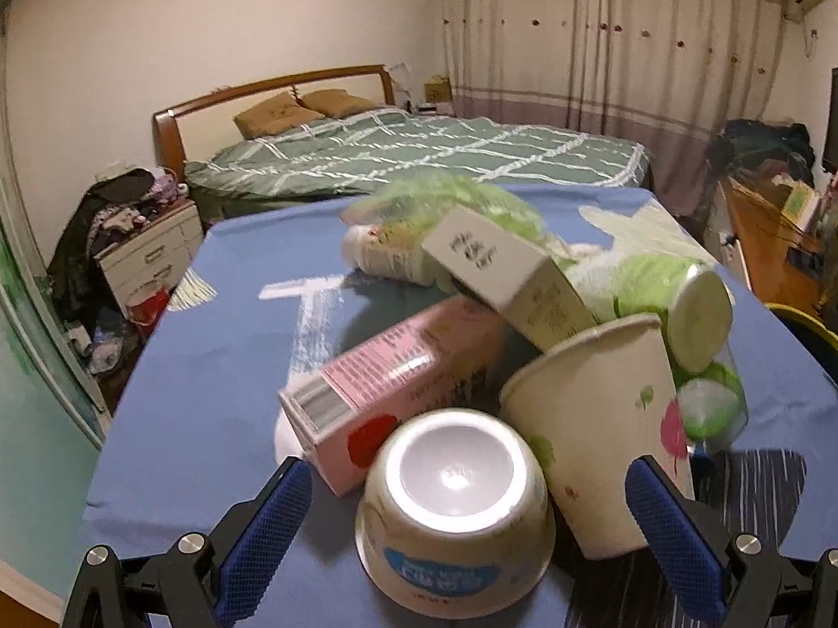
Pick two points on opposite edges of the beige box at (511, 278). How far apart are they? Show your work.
Real size ≈ 3.1 cm
Endpoints: (489, 306), (538, 247)
Size in the image = √((538 − 489)² + (306 − 247)²) = 77 px
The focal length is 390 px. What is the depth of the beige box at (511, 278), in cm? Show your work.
Distance from the camera = focal length × real size / size in the image = 390 × 3.1 / 77 = 15.7 cm
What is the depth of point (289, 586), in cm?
13.9
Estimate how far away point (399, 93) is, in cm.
265.4
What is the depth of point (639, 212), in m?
0.451
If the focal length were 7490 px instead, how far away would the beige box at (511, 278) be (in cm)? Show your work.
Distance from the camera = focal length × real size / size in the image = 7490 × 3.1 / 77 = 301.5 cm
